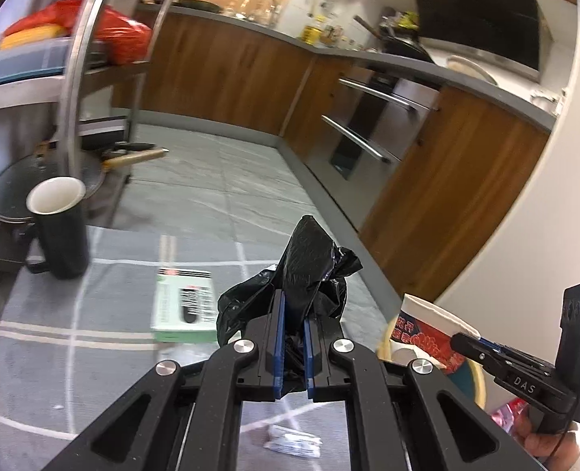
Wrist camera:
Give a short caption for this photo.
Robot gripper at work in a kitchen

Where along the depth axis is the small white wrapper seen at (292, 448), counting from the camera? (in cm) Reply in plain English.
Its depth is about 18.9 cm.

Estimate how far from the lens the grey checked tablecloth seen at (93, 330) is. (in cm) Reply in plain English.
About 21.0 cm.

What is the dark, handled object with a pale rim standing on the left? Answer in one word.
Mug

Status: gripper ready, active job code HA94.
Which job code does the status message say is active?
HA94

What's the range from the camera to the crumpled black plastic bag seen at (297, 273)? (in cm) Reply in plain English.
Close to 11.8 cm.

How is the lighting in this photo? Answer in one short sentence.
The scene is evenly and fairly brightly lit.

